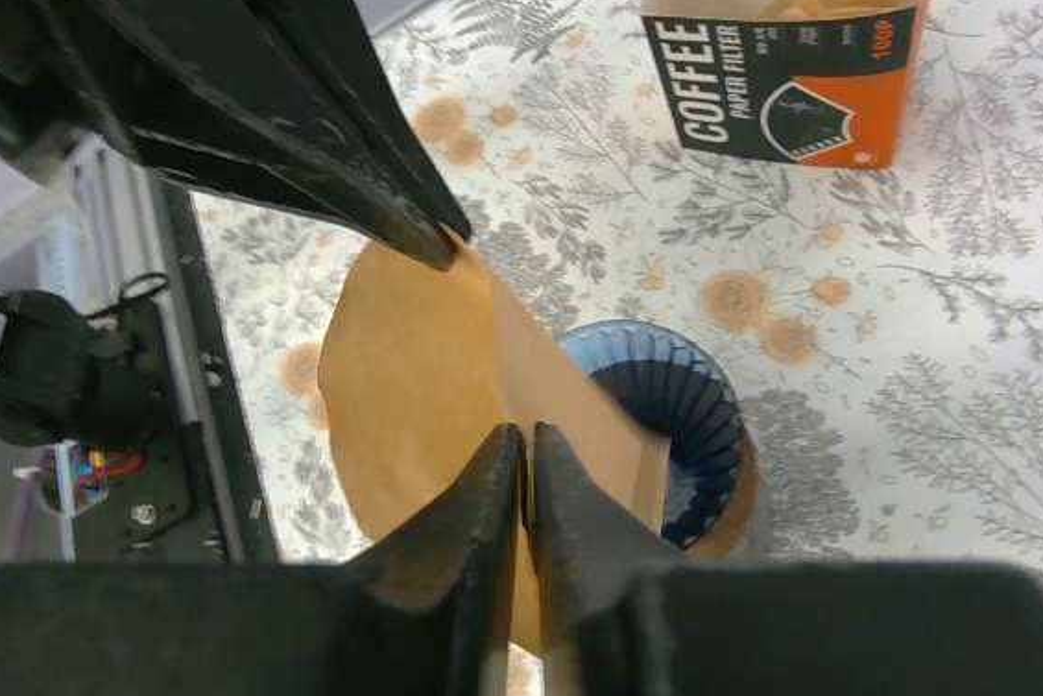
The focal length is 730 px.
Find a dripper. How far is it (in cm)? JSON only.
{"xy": [680, 418], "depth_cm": 30.1}
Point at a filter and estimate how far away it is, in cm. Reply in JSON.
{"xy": [414, 379], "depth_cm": 18.0}
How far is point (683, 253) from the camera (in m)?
0.459
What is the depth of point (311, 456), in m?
0.496
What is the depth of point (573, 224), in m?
0.494
